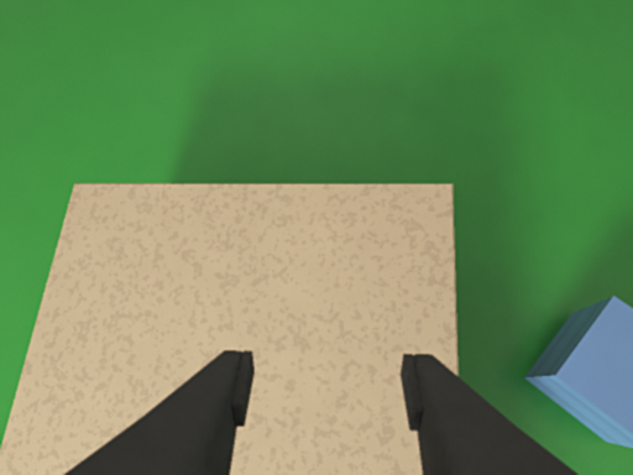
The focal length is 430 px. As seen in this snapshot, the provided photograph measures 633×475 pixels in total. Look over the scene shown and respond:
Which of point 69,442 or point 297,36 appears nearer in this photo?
point 69,442

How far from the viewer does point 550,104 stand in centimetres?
29.4

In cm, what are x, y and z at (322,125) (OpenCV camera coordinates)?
(0.4, -8.2, 31.7)

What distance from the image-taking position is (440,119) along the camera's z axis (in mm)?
303

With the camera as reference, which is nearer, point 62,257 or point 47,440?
point 47,440

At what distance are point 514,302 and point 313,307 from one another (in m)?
0.138

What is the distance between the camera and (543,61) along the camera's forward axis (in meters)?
0.306

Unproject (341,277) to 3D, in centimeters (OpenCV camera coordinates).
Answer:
(1.1, 1.8, 19.0)

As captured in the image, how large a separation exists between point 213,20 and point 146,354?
0.295 m

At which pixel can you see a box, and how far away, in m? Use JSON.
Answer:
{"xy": [241, 287], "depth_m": 0.195}

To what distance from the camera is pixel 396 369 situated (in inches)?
6.85

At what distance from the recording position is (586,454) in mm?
226

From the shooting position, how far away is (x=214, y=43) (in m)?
0.358

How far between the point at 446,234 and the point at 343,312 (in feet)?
0.186

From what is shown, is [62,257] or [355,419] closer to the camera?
[355,419]

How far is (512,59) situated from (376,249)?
21.2 centimetres

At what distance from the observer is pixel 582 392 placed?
0.635ft

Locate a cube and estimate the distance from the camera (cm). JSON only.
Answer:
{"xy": [592, 369], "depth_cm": 19.6}

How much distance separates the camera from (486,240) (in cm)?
27.1
